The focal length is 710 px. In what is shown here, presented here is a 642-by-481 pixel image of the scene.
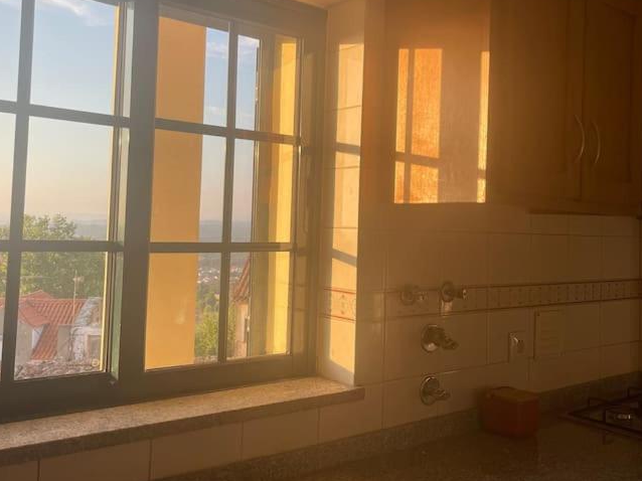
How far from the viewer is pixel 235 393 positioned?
179 cm

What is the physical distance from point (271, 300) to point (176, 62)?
0.68 meters

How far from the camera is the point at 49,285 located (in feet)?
5.21

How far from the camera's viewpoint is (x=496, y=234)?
88.5 inches

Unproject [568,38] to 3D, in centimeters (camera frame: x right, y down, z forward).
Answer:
(65, -53, 182)

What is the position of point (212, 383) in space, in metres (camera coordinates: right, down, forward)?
(-0.27, 0.36, 1.82)

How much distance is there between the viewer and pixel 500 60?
165cm

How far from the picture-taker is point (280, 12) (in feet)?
6.23

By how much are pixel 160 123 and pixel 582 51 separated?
1.12 meters

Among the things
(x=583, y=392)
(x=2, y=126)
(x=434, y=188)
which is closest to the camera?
(x=2, y=126)

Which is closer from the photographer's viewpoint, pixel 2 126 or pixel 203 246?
pixel 2 126

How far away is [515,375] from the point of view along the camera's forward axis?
2.31 m

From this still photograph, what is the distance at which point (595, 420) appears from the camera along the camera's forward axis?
2249 mm

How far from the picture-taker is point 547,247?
2.44m

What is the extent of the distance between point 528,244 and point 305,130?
2.97ft

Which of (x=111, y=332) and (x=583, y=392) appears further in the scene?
(x=583, y=392)

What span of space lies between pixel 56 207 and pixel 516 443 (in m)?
1.40

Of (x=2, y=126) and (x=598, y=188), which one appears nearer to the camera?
(x=2, y=126)

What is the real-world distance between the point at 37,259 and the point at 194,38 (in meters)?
0.67

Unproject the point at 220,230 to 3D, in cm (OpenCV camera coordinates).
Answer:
(-26, -3, 185)

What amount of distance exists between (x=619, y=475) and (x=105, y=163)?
148 centimetres

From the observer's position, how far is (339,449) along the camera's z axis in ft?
6.07

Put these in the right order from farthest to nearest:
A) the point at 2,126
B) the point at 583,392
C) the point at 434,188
1. the point at 583,392
2. the point at 434,188
3. the point at 2,126
